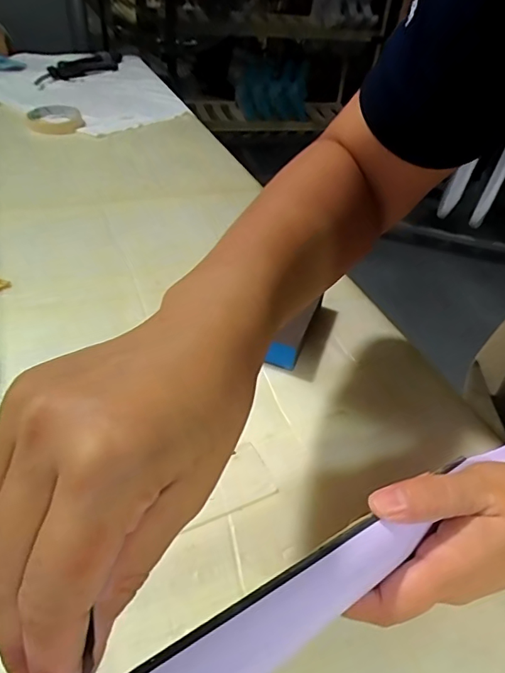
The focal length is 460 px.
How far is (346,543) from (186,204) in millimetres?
477

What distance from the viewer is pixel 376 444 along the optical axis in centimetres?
32.7

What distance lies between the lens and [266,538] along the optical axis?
269 millimetres

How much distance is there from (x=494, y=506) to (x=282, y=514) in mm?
119

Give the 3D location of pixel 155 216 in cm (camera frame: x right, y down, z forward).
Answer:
(-11.5, -14.3, 55.1)

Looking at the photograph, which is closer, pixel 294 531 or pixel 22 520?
pixel 22 520

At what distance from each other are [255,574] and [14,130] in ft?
2.350

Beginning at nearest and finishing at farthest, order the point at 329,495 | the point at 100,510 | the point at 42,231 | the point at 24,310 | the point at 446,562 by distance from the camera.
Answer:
1. the point at 100,510
2. the point at 446,562
3. the point at 329,495
4. the point at 24,310
5. the point at 42,231

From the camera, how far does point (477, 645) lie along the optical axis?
23.7cm

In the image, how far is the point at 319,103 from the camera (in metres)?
2.225

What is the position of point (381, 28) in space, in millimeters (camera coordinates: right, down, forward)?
(517, -1234, 1861)

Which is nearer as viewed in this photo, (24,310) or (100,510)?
(100,510)

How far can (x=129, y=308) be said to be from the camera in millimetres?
419

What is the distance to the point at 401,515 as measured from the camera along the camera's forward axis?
8.08 inches

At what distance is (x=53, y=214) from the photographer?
52.0cm

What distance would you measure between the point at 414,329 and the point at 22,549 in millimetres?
2134

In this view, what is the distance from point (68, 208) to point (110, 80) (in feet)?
1.582

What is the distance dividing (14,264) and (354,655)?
0.412 m

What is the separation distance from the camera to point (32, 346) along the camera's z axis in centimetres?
36.3

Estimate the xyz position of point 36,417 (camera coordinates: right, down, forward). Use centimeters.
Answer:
(-5.9, 2.2, 12.8)

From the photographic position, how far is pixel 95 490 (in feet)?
0.380

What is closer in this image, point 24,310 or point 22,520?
point 22,520

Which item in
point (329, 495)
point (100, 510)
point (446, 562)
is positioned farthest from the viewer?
point (329, 495)
